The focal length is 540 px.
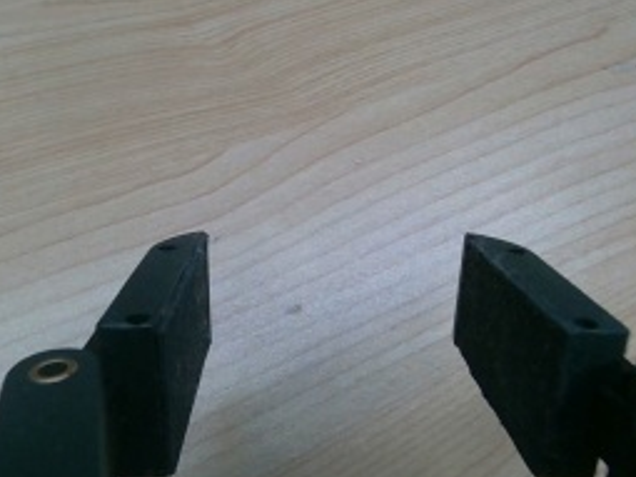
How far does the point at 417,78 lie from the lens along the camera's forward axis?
0.192m

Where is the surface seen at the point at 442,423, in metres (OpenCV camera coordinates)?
(0.029, 0.044, 0.129)

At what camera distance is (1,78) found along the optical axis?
0.580ft

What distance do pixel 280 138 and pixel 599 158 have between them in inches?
4.02

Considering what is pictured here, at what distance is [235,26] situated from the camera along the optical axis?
0.200 meters

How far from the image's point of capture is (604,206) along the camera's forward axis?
16.8 centimetres

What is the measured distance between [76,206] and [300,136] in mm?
71

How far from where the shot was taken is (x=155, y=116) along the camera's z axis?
173mm

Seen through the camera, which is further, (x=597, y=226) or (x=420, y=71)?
(x=420, y=71)

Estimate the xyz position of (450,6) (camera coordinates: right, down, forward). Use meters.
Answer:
(0.051, -0.091, 0.216)

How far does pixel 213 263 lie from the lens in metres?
0.146

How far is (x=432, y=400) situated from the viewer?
0.132 m

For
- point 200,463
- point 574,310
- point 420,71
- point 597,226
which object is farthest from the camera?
point 420,71

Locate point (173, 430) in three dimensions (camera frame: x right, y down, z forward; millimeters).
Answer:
(-20, 27, 75)

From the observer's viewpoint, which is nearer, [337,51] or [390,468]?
[390,468]

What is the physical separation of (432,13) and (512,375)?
0.168 metres

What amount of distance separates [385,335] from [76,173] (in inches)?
4.01

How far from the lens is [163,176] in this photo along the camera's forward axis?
16.0 cm

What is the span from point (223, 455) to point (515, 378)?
0.069 meters

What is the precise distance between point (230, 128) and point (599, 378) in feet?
0.429

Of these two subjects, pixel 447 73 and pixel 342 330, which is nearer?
pixel 342 330

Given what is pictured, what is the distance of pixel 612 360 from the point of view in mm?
72

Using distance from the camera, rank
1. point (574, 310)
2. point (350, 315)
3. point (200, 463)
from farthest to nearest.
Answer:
point (350, 315) > point (200, 463) > point (574, 310)
